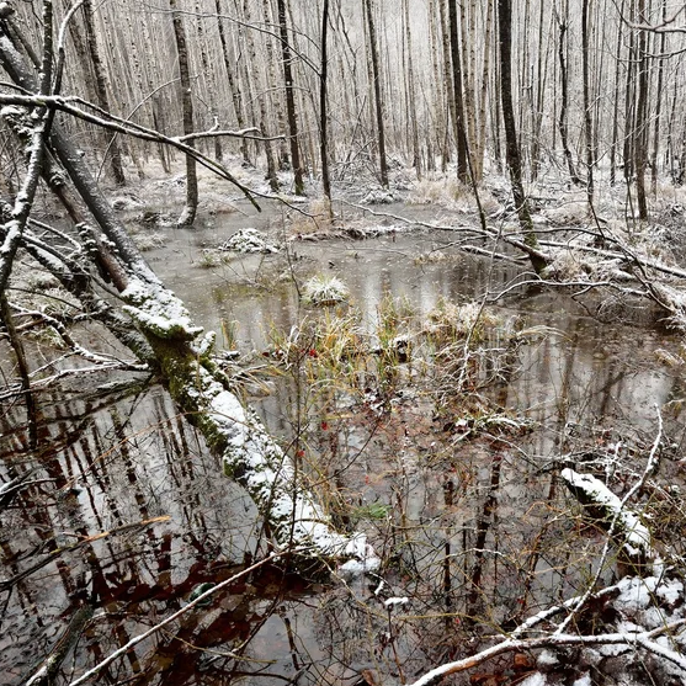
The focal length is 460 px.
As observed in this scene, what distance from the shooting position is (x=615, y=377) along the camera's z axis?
3815 millimetres

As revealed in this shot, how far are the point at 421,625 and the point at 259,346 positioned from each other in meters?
3.49

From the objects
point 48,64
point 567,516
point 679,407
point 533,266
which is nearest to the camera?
point 48,64

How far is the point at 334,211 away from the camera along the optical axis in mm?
10766

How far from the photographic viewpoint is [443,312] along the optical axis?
4747 millimetres

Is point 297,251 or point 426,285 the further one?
point 297,251

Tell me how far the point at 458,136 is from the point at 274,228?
5.04 metres

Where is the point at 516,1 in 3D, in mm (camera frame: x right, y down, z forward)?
(7450, -14635, 19361)

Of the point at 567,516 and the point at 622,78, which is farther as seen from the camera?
the point at 622,78

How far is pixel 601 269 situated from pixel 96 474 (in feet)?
18.0

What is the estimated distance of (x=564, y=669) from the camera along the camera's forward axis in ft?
5.04

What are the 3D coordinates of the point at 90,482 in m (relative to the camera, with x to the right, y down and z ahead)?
(-1.55, 0.85, 2.82)

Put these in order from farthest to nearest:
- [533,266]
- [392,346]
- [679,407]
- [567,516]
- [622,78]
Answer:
[622,78]
[533,266]
[392,346]
[679,407]
[567,516]

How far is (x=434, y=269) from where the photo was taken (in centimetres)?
726

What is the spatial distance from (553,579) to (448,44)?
51.3 feet

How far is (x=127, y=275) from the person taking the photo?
10.1ft

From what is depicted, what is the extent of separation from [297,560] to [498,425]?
1754mm

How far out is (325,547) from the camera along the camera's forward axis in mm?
2062

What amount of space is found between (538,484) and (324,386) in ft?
5.71

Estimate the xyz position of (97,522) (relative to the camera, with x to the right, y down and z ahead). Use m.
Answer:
(-1.32, 0.97, 2.48)

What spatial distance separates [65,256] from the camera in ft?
10.3

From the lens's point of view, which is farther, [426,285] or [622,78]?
[622,78]

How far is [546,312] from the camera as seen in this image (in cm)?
537
